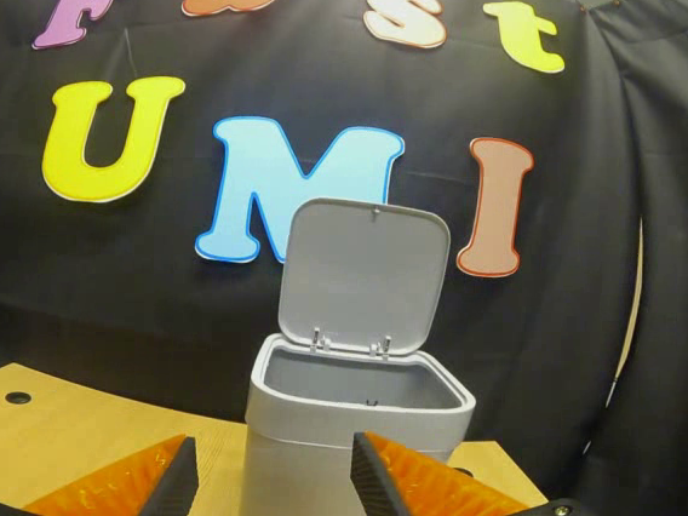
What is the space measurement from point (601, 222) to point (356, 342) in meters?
0.648

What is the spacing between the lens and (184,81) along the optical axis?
0.638m

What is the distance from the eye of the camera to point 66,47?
57.1cm

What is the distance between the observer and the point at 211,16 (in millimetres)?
646

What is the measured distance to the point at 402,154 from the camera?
67.5 centimetres

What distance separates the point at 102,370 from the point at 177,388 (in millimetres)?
169

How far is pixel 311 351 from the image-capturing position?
454 millimetres

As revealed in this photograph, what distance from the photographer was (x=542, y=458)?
0.729 metres

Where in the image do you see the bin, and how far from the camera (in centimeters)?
(301, 508), 26.1 centimeters

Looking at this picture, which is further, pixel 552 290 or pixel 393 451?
pixel 552 290

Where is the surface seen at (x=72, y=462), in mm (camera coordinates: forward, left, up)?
(368, 367, -328)

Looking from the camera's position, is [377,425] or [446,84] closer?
[377,425]

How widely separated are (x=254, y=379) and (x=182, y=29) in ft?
2.618

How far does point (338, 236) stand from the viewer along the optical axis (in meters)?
0.442

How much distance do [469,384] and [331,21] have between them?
2.960ft

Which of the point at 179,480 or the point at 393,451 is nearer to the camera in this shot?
the point at 179,480

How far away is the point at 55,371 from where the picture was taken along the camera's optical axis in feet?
2.048

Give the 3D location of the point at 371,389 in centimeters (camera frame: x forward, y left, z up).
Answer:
(47.3, -4.0, -19.1)
